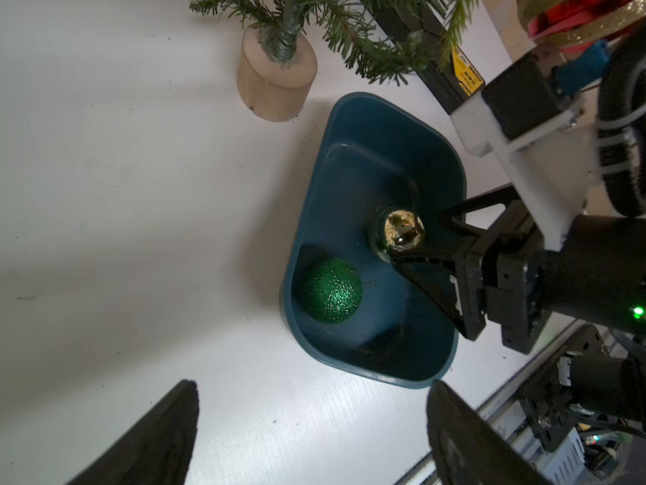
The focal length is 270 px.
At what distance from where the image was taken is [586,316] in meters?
0.159

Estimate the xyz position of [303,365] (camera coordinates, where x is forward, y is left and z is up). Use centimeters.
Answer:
(24.8, 1.9, -10.6)

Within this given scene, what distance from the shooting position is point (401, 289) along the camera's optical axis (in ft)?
1.006

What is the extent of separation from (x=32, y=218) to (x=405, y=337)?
0.336 metres

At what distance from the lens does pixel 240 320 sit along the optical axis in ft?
0.775

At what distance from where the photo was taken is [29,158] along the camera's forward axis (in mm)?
205

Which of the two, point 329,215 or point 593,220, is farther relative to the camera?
point 329,215

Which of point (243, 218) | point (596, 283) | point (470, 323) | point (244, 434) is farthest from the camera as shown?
point (243, 218)

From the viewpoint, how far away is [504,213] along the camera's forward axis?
0.614 ft

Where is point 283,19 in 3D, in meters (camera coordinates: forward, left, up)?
(0.232, 0.035, 0.181)

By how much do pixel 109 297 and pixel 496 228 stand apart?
0.282 m

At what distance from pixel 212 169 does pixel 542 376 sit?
0.453 meters

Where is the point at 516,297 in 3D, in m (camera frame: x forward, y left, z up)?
(0.161, -0.112, -0.030)

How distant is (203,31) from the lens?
0.291m

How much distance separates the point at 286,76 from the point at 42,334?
10.86 inches

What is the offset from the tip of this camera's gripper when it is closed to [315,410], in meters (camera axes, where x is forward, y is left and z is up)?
(0.147, 0.004, -0.091)

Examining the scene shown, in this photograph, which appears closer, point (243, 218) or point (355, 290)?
point (355, 290)

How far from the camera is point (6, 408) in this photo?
16.9 cm

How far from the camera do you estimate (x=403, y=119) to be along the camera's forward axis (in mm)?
296

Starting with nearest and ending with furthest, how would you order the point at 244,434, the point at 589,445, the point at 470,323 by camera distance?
the point at 470,323, the point at 244,434, the point at 589,445

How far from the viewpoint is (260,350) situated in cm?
23.7

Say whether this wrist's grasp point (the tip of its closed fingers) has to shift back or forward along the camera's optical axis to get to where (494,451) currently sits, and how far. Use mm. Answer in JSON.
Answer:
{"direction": "back", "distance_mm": 30}

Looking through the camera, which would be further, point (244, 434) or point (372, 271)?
point (372, 271)

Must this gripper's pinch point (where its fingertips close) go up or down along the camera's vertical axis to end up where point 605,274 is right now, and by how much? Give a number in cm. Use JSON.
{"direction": "up", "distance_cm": 3.5}

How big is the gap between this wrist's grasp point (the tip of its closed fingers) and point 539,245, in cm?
15.0

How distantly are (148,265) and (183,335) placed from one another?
6.2cm

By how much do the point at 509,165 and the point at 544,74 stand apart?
0.136 feet
